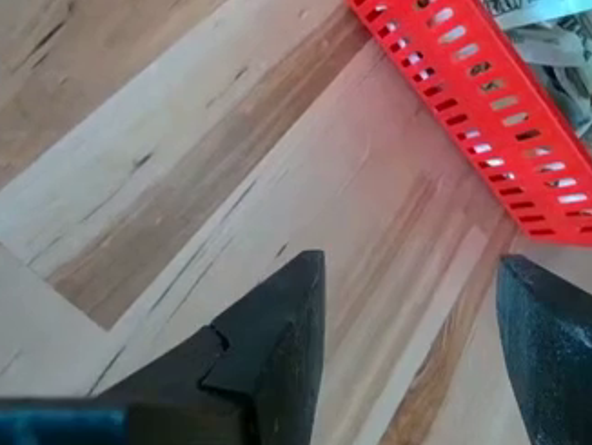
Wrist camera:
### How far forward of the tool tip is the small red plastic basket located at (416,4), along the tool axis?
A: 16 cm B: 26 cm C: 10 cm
C

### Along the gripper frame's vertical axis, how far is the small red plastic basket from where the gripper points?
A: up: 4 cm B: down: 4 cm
A

